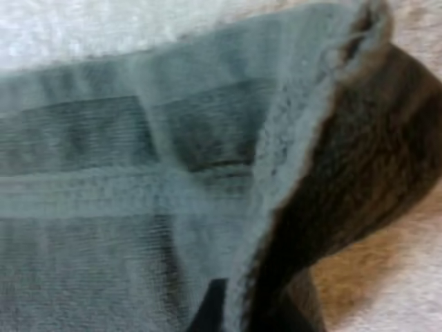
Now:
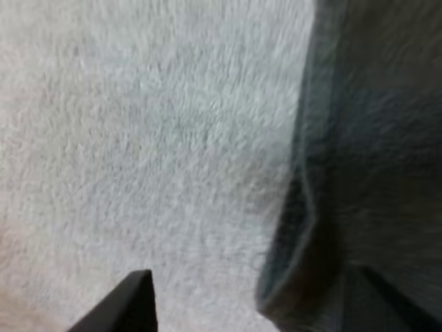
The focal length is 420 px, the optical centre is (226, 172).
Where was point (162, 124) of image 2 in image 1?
out of view
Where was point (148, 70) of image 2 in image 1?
out of view
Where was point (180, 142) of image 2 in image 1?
out of view
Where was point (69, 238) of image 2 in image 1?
out of view
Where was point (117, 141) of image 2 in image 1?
out of view
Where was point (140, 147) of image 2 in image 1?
out of view
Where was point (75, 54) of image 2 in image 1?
out of view
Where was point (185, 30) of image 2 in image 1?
out of view
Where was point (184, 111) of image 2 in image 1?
out of view
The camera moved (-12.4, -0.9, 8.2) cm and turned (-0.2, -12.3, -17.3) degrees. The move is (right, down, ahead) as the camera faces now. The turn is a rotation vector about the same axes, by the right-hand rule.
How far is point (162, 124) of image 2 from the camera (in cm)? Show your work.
Match in image 1: out of view, so can't triangulate
Estimated depth ≈ 22.3 cm
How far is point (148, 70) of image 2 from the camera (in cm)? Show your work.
Match in image 1: out of view, so can't triangulate
Estimated depth ≈ 22.1 cm
